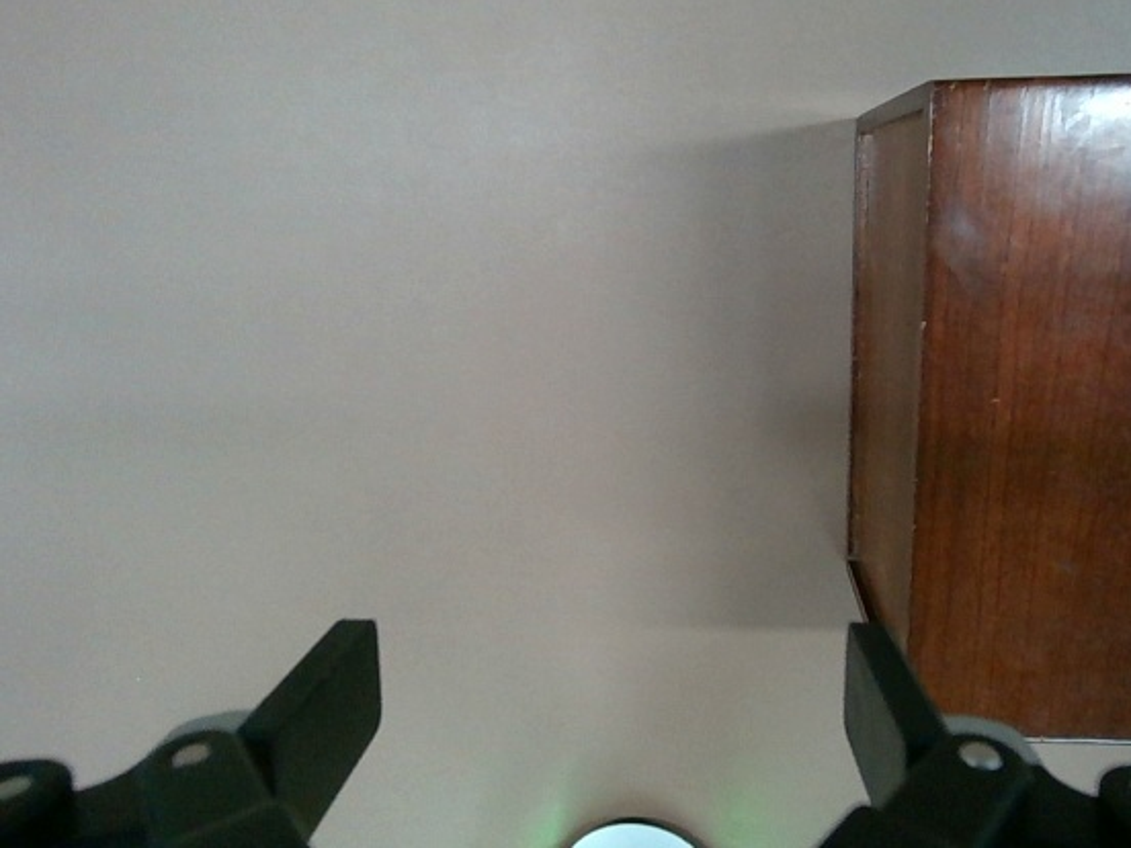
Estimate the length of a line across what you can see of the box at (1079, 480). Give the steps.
Physical size ≈ 33.8 cm
Endpoints: (1079, 78), (1079, 734)
Size in pixels = 734 − 78 = 656 px
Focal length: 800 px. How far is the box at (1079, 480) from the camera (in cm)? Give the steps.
Distance from the camera = focal length × physical size / size in pixels = 800 × 33.8 / 656 = 41.2 cm
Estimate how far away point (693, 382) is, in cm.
61.8
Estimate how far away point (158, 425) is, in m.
0.662
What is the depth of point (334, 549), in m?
0.674
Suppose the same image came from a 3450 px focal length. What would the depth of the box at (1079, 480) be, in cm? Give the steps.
Distance from the camera = focal length × physical size / size in pixels = 3450 × 33.8 / 656 = 177.8 cm
